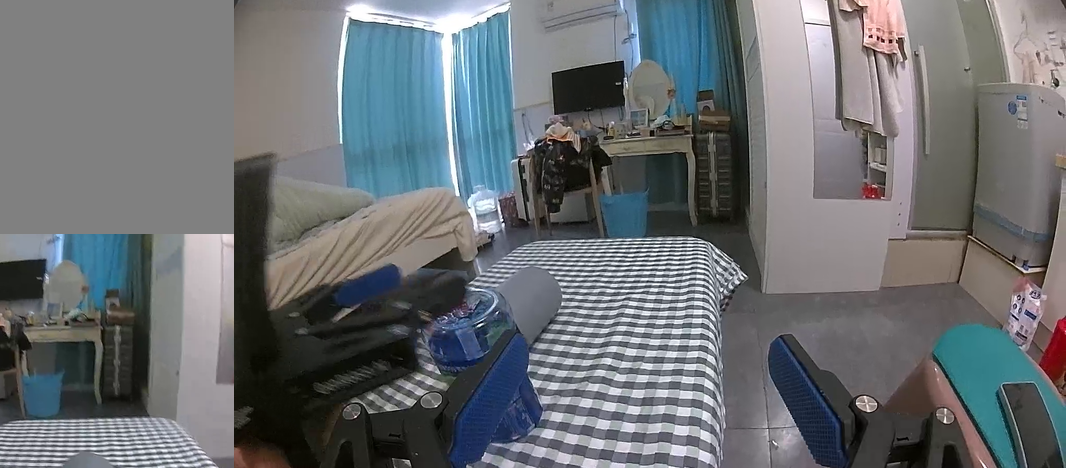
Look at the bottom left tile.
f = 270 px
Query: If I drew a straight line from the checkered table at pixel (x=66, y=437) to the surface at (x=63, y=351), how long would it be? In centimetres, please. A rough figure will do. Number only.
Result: 232
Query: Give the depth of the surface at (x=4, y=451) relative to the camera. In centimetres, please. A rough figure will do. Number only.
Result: 42
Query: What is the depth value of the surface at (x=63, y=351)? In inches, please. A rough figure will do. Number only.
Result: 108
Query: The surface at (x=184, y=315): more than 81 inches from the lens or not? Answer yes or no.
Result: No.
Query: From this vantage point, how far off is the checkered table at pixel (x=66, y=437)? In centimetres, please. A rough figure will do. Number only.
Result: 48
